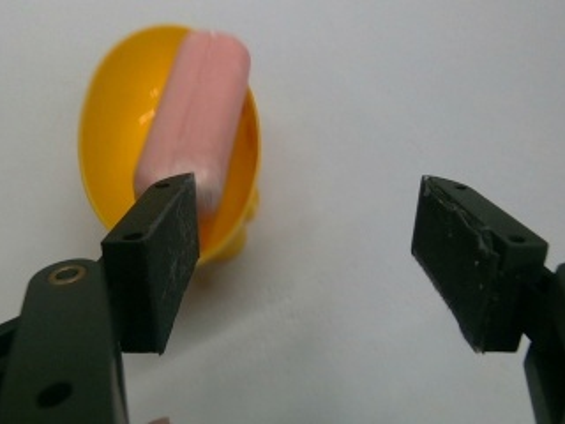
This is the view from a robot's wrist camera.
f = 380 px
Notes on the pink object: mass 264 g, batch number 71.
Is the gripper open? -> Yes, there is a wide gap between its two fingers.
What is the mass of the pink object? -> The pink object's mass is 264 g.
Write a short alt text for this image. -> Open black gripper beside a yellow dish holding a pink bar.
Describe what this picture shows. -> A robot gripper with two black fingers is open over a white surface, near a yellow-orange bowl-shaped holder with a pink oblong object in it.
What's the distance to the bowl @ (x=106, y=133) from the camera position (inches)? -> approximately 6.8in
